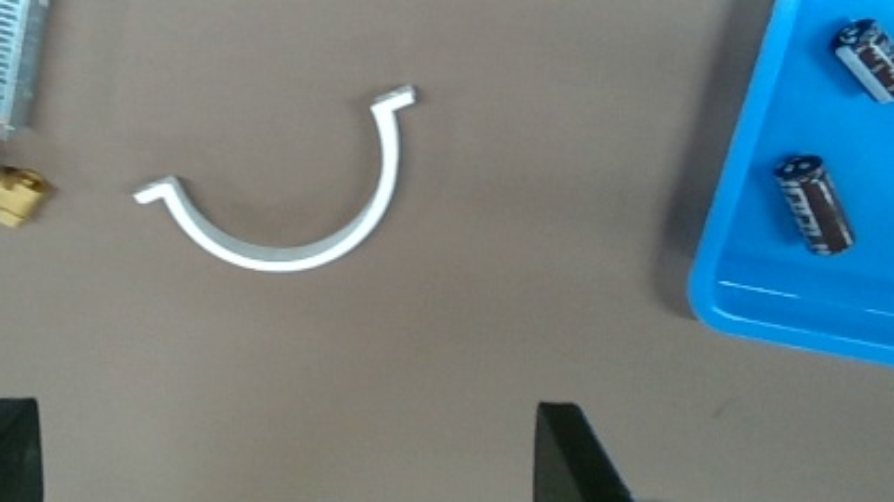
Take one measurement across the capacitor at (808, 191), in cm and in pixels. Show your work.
Physical span ≈ 6.8 cm
Opposite edges: (792, 156), (836, 252)
Apparent span = √((836 - 792)² + (252 - 156)²) = 106 px
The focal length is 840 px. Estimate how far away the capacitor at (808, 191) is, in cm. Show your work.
Depth = focal length × physical span / apparent span = 840 × 6.8 / 106 = 53.9 cm
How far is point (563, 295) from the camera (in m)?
0.590
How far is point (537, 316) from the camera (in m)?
0.595
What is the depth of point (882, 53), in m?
0.502
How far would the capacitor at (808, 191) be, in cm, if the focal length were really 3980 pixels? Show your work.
Depth = focal length × physical span / apparent span = 3980 × 6.8 / 106 = 255.3 cm
